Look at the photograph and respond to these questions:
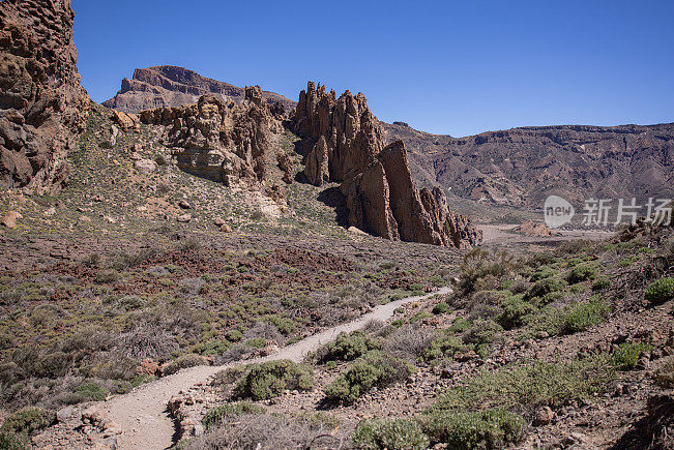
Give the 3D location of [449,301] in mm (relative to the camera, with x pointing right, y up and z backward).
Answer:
(5206, -3488, -16639)

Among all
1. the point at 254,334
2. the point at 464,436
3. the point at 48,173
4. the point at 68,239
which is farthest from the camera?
the point at 48,173

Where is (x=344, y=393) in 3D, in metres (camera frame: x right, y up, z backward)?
(0.17, -3.52, -7.81)

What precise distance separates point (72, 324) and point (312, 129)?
4386cm

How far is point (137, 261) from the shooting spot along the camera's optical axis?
21.6m

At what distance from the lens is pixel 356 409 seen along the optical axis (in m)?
7.54

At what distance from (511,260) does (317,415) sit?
17.2 meters

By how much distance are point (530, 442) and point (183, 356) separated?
36.7 ft

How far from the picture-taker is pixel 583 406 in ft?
16.8

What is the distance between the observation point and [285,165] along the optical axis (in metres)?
47.4

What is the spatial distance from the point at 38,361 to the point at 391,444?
1142 cm

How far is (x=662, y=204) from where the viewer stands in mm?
16012

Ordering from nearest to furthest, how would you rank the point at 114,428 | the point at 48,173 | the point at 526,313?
1. the point at 114,428
2. the point at 526,313
3. the point at 48,173

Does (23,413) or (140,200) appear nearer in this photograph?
(23,413)

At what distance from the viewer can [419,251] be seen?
3522 centimetres

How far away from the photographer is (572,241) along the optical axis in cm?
2268

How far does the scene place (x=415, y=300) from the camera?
2021 centimetres

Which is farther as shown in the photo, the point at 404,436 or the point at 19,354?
the point at 19,354

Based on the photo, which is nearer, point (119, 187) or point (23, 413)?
point (23, 413)

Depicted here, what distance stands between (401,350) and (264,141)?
37996 millimetres

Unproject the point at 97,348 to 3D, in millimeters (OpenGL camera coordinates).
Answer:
(-7880, -4050, -12825)

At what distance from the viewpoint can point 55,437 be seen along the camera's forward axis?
8.19 meters

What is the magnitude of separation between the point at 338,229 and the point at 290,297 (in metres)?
22.3
